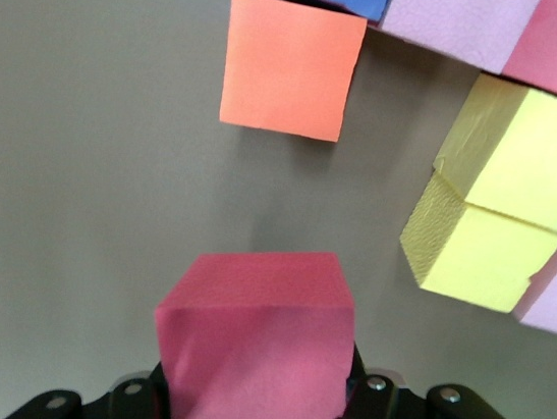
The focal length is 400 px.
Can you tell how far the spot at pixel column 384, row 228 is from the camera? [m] 0.289 m
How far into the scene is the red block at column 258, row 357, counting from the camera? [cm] 12.5 cm
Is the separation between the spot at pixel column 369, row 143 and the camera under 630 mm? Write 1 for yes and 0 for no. 1
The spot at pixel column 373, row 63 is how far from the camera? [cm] 23.7 cm
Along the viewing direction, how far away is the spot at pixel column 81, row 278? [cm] 32.9 cm
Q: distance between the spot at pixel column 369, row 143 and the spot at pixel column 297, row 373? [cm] 17.5 cm
